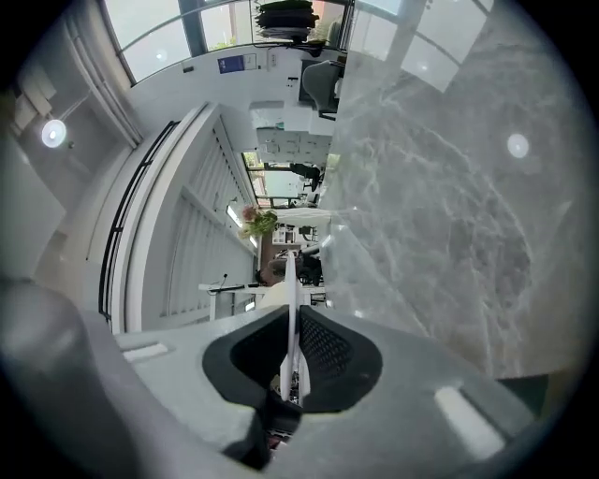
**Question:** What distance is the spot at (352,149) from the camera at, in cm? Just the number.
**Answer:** 33

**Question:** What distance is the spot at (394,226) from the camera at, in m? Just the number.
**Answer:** 0.20

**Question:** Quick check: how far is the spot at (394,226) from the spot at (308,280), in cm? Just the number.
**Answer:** 122

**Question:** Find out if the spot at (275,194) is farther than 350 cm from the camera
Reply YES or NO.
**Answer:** YES.

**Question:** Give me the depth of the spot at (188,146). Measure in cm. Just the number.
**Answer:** 151

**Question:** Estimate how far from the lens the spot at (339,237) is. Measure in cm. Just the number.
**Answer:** 46

